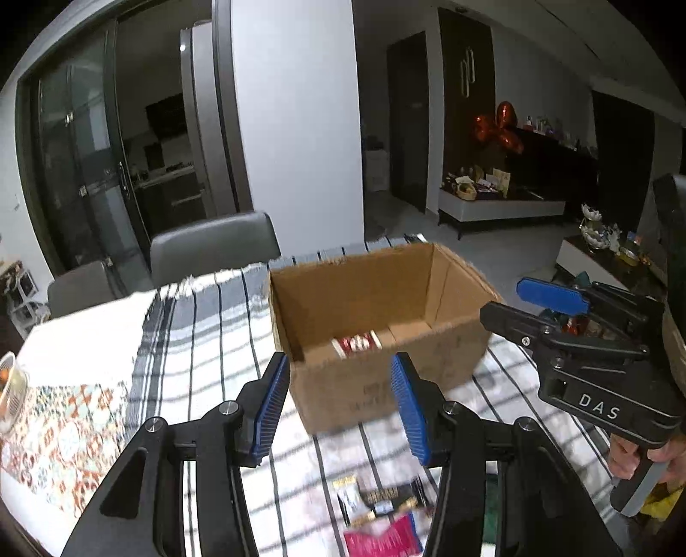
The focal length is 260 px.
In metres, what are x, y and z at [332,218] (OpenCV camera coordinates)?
(-0.039, -0.401, 1.415)

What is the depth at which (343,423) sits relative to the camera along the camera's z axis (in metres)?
0.279

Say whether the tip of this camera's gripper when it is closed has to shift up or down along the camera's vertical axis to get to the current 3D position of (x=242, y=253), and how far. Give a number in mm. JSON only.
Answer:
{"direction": "up", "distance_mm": 133}

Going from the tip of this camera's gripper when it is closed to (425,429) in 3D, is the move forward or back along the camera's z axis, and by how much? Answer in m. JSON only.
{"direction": "back", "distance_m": 0.060}

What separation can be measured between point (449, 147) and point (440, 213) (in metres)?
0.665

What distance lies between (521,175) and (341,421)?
3.049 meters

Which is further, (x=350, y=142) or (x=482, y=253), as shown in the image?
(x=482, y=253)

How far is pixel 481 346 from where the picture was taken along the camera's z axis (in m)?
0.265

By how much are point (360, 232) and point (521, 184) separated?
2.151 m

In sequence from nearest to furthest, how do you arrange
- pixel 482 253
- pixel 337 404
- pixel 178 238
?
1. pixel 337 404
2. pixel 178 238
3. pixel 482 253

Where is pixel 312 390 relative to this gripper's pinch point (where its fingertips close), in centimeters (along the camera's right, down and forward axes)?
(-2.3, 5.0, 8.4)

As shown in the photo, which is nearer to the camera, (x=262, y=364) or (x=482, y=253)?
(x=262, y=364)

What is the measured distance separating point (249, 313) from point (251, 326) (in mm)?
38

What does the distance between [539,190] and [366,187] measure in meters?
2.263

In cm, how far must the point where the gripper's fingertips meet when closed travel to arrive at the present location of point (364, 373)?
9.8

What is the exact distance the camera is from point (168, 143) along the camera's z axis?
2480 mm

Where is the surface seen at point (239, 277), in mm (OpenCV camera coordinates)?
(-230, -32, 576)

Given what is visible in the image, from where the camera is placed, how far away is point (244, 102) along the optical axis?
923 millimetres

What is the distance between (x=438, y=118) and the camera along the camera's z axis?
1.945 metres

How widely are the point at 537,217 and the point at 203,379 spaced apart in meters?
3.565

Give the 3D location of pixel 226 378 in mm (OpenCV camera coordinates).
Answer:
(-172, 131, 360)

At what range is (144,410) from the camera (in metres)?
0.300

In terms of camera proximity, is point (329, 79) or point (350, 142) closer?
point (329, 79)

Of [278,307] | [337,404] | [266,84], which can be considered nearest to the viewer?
[337,404]

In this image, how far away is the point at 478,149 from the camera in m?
2.054

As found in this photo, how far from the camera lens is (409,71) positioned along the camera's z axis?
2.049 meters

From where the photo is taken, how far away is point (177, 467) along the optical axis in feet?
0.190
